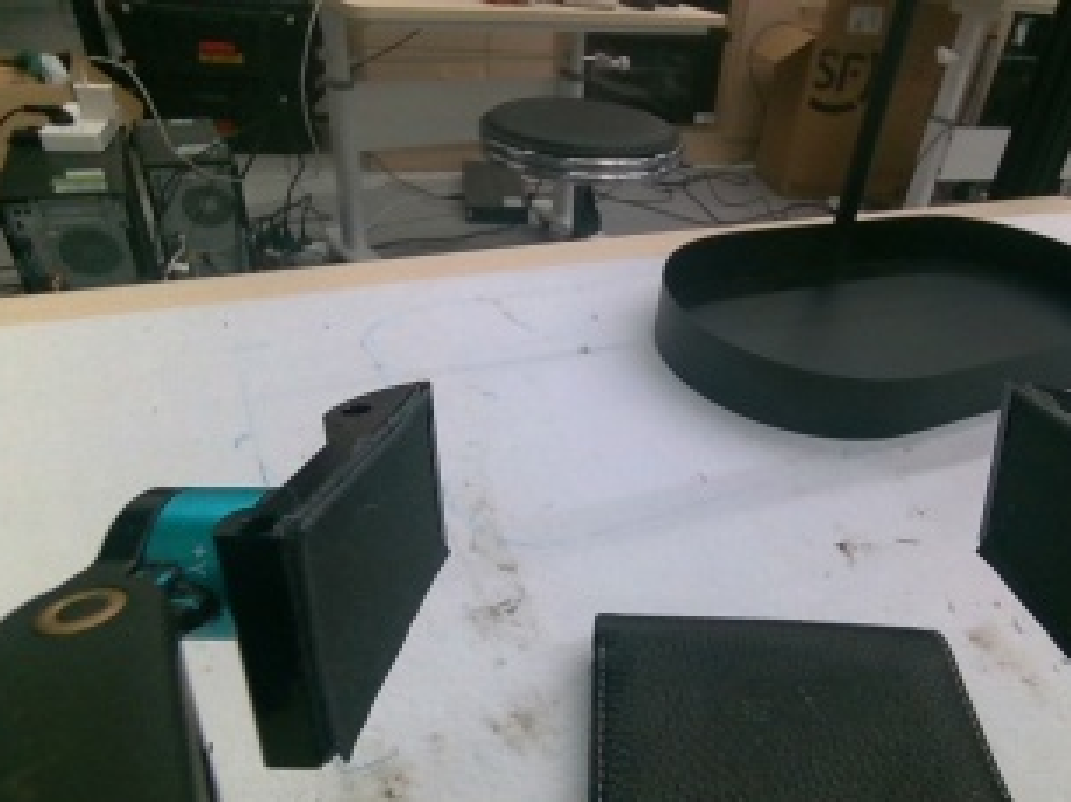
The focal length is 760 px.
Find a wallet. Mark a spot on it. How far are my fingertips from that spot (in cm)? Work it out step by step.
Where the fingertips would meet: pixel (716, 462), depth ≈ 11.2 cm
Wallet: pixel (799, 733), depth ≈ 18.5 cm
Forward = object depth − fingertip depth = 18.5 − 11.2 = 7.3 cm
Right of the fingertips ≈ 2.8 cm
Down from the fingertips ≈ 7.1 cm
Total distance = √(forward² + right² + down²) = √(7.3² + 2.8² + 7.1²) = 10.6 cm
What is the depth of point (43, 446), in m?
0.26
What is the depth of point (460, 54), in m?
1.82
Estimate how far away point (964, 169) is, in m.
2.23
